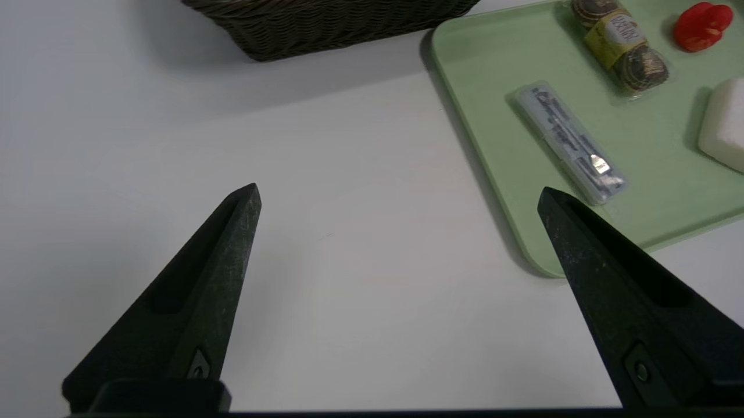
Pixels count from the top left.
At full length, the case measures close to 125 millimeters.
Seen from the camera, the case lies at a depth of 332 millimeters.
